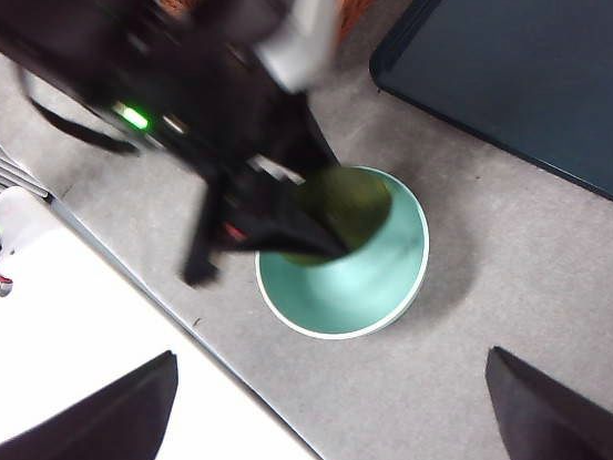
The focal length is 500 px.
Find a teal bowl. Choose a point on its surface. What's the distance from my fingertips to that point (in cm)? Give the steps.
Where the fingertips would meet: pixel (336, 364), depth ≈ 12.3 cm
Teal bowl: pixel (349, 296), depth ≈ 37.1 cm
Forward = object depth - fingertip depth = 37.1 - 12.3 = 24.8 cm
Right of the fingertips ≈ 1.2 cm
Down from the fingertips ≈ 0.9 cm
Distance = √(forward² + right² + down²) = √(24.8² + 1.2² + 0.9²) = 24.8 cm
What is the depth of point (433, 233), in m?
0.372
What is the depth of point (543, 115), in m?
0.371
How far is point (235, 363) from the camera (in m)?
0.392
